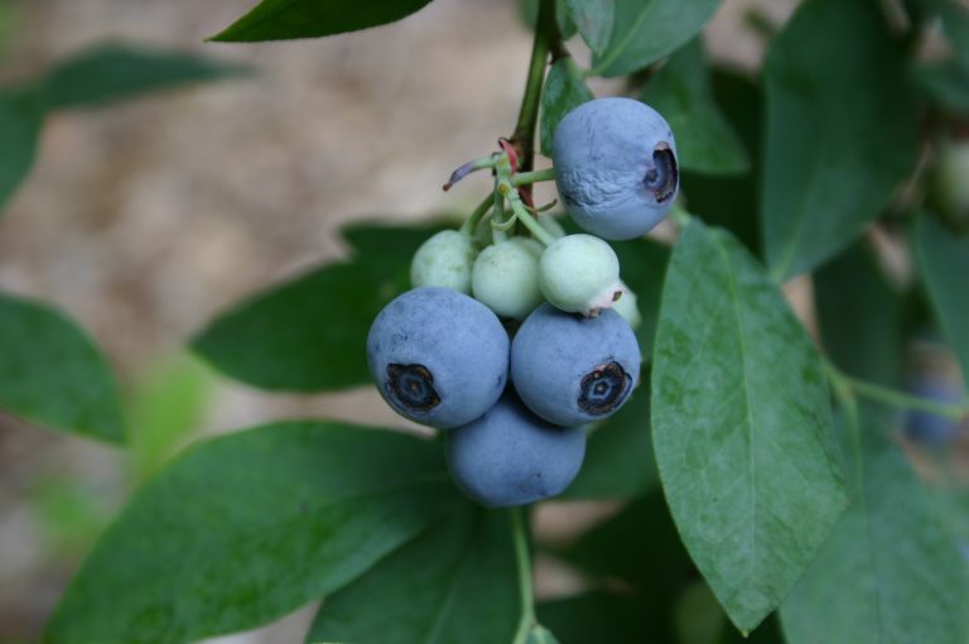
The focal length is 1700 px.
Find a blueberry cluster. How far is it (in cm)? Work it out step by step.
Location: (530, 311)
Edge pixels: (454, 477), (632, 102)
Size in pixels = √((632 - 454)² + (477 - 102)²) = 415 px
Actual size ≈ 4.8 cm
Depth = focal length × actual size / size in pixels = 1700 × 4.8 / 415 = 19.7 cm
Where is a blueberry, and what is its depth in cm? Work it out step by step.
Location: (616, 167)
Edge pixels: (601, 99), (631, 238)
Size in pixels = √((631 - 601)² + (238 - 99)²) = 142 px
Actual size ≈ 1.6 cm
Depth = focal length × actual size / size in pixels = 1700 × 1.6 / 142 = 19.2 cm
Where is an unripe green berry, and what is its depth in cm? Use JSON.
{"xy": [579, 274], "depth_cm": 19.0}
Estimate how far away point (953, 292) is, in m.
0.27
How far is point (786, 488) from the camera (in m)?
0.21
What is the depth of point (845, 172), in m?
0.27
